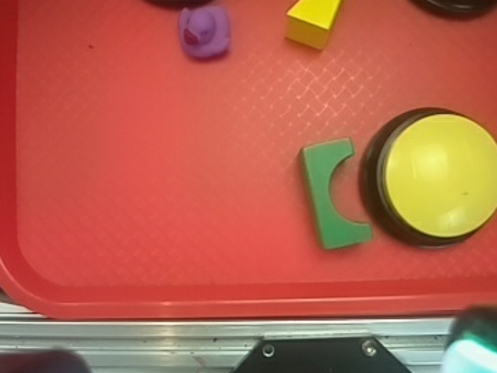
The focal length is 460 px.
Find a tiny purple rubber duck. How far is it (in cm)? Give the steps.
Pixel: (204, 28)
Opposite edges: (204, 7), (204, 58)
Size in pixels = 58 − 7 = 51 px
True size ≈ 2.9 cm
Distance from the camera = focal length × true size ÷ size in pixels = 460 × 2.9 ÷ 51 = 26.2 cm
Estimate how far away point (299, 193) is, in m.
0.288
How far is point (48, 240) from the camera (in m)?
0.284
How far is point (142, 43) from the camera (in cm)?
29.0
